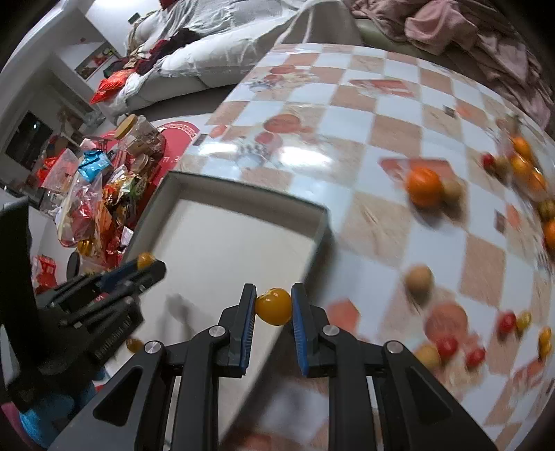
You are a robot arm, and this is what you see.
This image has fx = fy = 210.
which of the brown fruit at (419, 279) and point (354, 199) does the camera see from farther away Point (354, 199).
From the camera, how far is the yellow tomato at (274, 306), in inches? 4.4 in.
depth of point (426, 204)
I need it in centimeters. 15.8 cm.
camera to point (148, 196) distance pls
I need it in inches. 20.8 in.
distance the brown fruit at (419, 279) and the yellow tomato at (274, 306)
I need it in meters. 0.117 m.
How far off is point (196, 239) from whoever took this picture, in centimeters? 23.3 cm.
